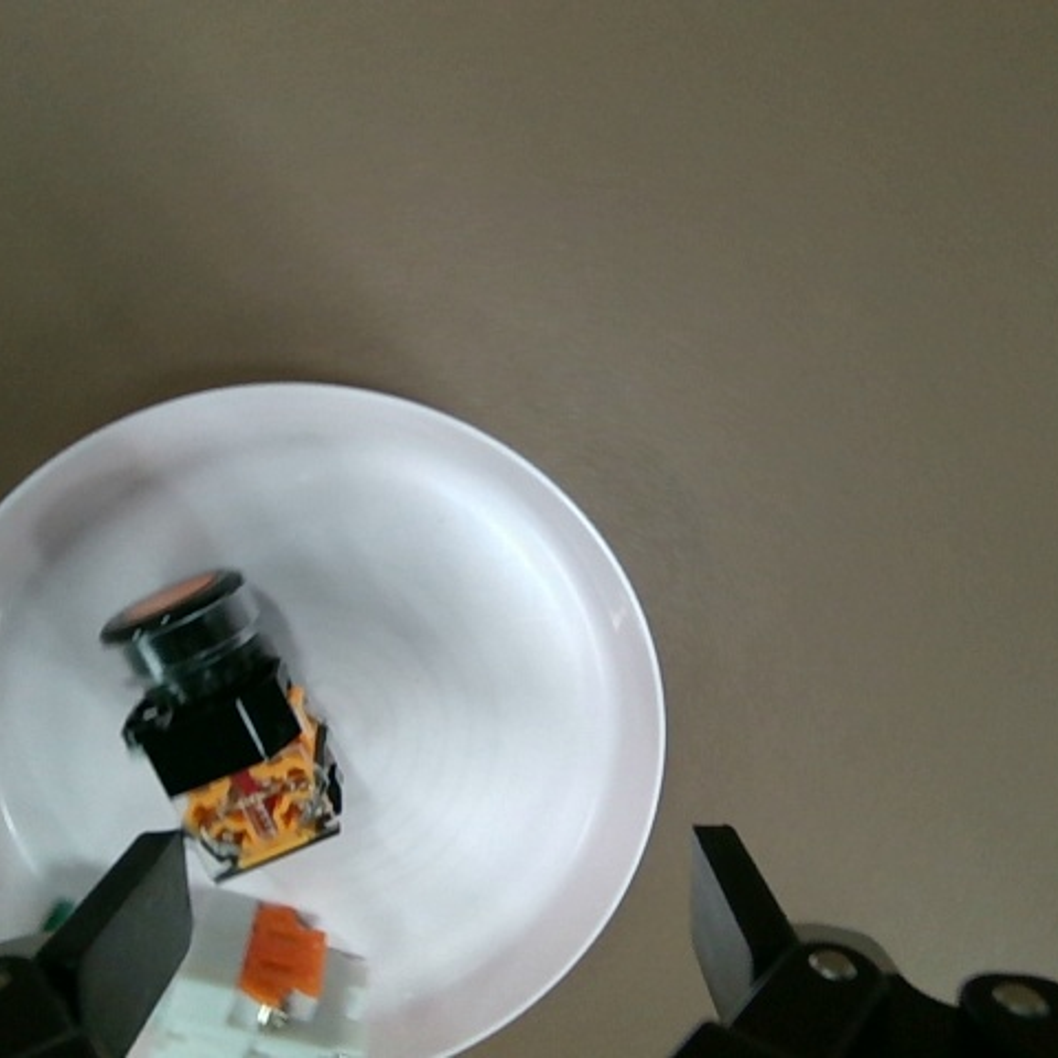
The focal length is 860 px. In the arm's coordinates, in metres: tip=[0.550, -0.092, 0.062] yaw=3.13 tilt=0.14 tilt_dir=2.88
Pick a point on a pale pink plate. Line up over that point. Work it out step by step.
Pale pink plate: pixel (448, 642)
Going straight down, the gripper lands at: (418, 719)
Error right in the image ~ 0.009 m
Error up in the image ~ 0.021 m
Image right, in the arm's axes = (cos(yaw), sin(yaw)) = (cos(3.13), sin(3.13)) = (-1.000, 0.012)
Image up, in the arm's axes = (-sin(yaw), cos(yaw)) = (-0.012, -1.000)
Move = error right * image right + error up * image up = 0.009 * (-1.000, 0.012) + 0.021 * (-0.012, -1.000) = (-0.009, -0.021) m
Target = tip + move = (0.550, -0.092) + (-0.009, -0.021) = (0.541, -0.113) m
Distance to move = sqrt((-0.009)**2 + (-0.021)**2) = 0.023 m
Lined up already (within 0.02 m)? 0.023 >= 0.02, so no
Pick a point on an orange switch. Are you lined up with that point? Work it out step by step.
Orange switch: pixel (217, 706)
Going straight down, the gripper lands at: (418, 719)
Error right in the image ~ -0.046 m
Error up in the image ~ 0.017 m
Image right, in the arm's axes = (cos(yaw), sin(yaw)) = (cos(3.13), sin(3.13)) = (-1.000, 0.012)
Image up, in the arm's axes = (-sin(yaw), cos(yaw)) = (-0.012, -1.000)
Move = error right * image right + error up * image up = -0.046 * (-1.000, 0.012) + 0.017 * (-0.012, -1.000) = (0.046, -0.018) m
Target = tip + move = (0.550, -0.092) + (0.046, -0.018) = (0.596, -0.110) m
Distance to move = sqrt(0.046**2 + (-0.018)**2) = 0.049 m
Lined up (within 0.02 m)? 0.049 >= 0.02, so no
